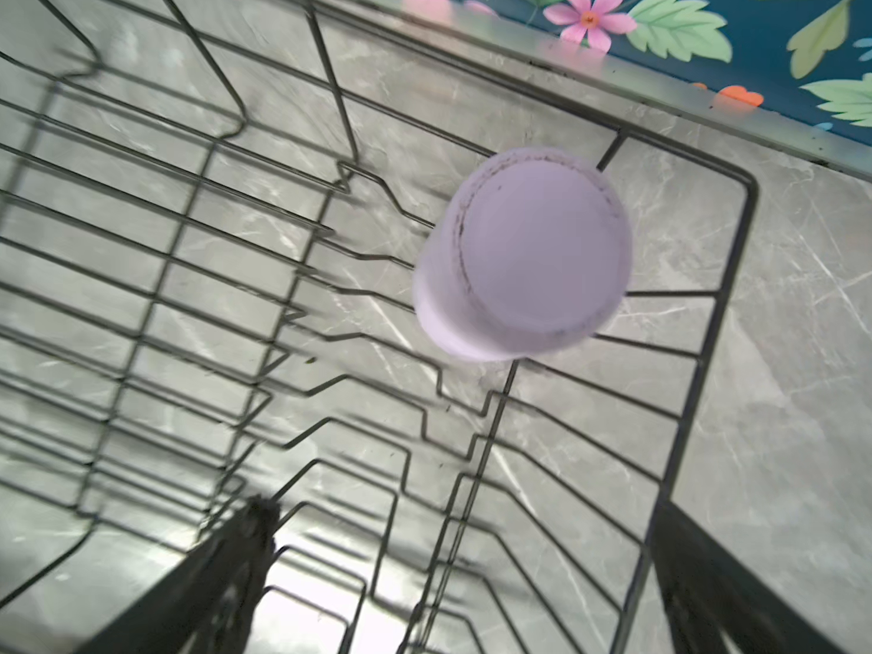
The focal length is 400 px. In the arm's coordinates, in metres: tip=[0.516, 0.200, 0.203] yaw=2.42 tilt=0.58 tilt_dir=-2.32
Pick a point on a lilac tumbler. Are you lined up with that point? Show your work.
Lilac tumbler: at (522, 267)
Going straight down, the gripper lands at: (448, 405)
Offset right in the image ≈ 0.022 m
Offset up in the image ≈ 0.061 m
Image right, in the arm's axes = (cos(yaw), sin(yaw)) = (cos(2.42), sin(2.42)) = (-0.751, 0.661)
Image up, in the arm's axes = (-sin(yaw), cos(yaw)) = (-0.661, -0.751)
Move = offset right × image right + offset up × image up = 0.022 × (-0.751, 0.661) + 0.061 × (-0.661, -0.751) = (-0.057, -0.031) m
New position = tip + move = (0.516, 0.200) + (-0.057, -0.031) = (0.459, 0.169) m
Distance to move = √((-0.057)² + (-0.031)²) = 0.065 m
Lined up (within 0.02 m)? 0.065 ≥ 0.02, so no
